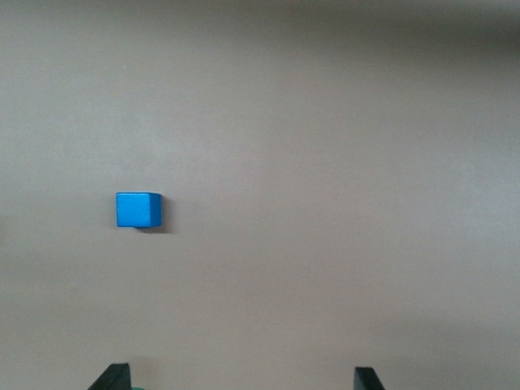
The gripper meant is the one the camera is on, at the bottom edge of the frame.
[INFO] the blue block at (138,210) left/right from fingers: left: 17.7 centimeters
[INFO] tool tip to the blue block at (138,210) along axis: 39.5 centimeters
